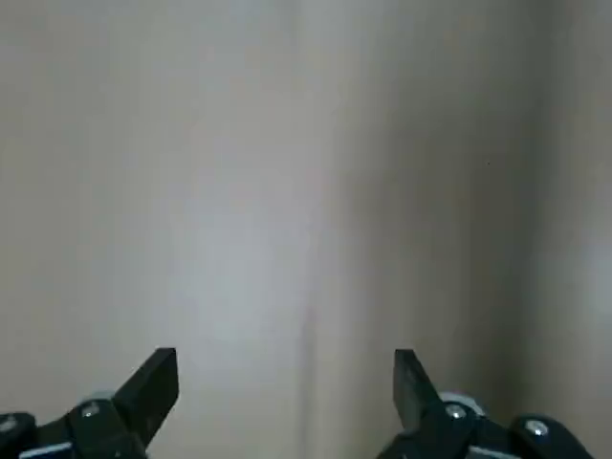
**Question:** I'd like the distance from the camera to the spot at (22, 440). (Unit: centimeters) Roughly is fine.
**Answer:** Around 9 centimeters.

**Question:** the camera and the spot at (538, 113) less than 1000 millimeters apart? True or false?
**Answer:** True.

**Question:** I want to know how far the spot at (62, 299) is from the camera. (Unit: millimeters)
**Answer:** It's roughly 633 millimeters from the lens.

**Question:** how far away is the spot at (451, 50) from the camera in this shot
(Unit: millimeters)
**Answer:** Depth: 598 millimeters.

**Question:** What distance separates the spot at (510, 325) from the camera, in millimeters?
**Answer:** Roughly 644 millimeters from the viewpoint.

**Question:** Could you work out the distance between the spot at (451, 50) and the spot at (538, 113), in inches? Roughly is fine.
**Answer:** I'd say 7 inches.

